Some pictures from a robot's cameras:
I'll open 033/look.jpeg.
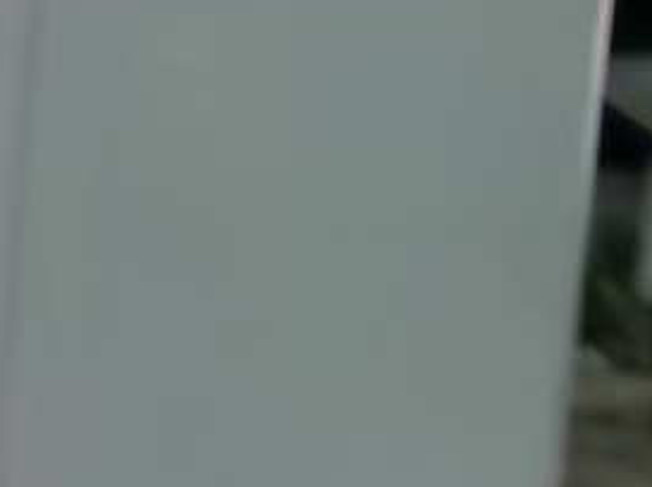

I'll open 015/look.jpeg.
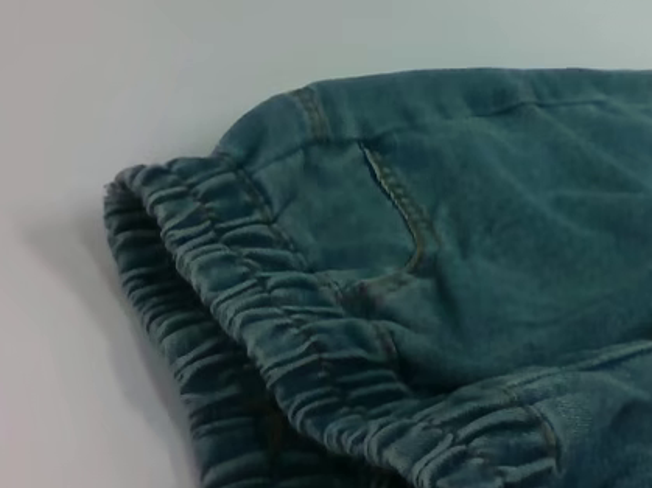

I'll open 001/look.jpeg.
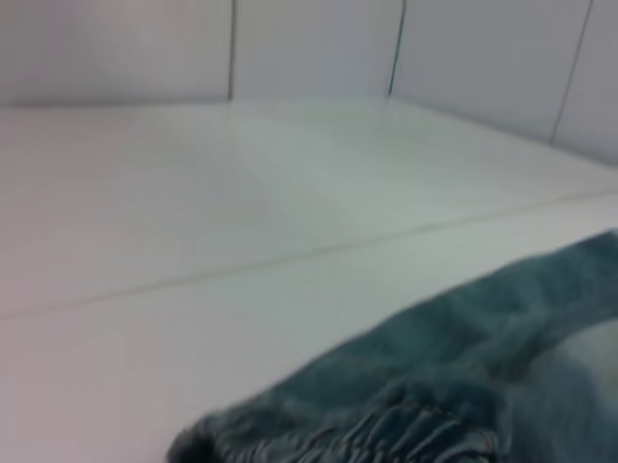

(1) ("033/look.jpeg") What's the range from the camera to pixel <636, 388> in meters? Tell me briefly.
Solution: The image puts pixel <636, 388> at a depth of 6.327 metres.
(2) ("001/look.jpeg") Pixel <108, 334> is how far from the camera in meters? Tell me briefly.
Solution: From the lens, pixel <108, 334> is about 0.396 metres away.
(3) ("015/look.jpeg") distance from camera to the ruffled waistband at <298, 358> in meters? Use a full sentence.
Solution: From the lens, the ruffled waistband at <298, 358> is about 0.280 metres away.
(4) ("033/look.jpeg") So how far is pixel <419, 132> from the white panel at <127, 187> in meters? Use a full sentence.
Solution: distance from pixel <419, 132> to the white panel at <127, 187> is roughly 0.210 metres
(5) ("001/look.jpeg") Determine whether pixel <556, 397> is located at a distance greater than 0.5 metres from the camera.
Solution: no
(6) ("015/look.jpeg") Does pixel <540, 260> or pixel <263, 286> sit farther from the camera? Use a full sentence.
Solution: Of the two, pixel <540, 260> and pixel <263, 286>, the farther is pixel <540, 260>.
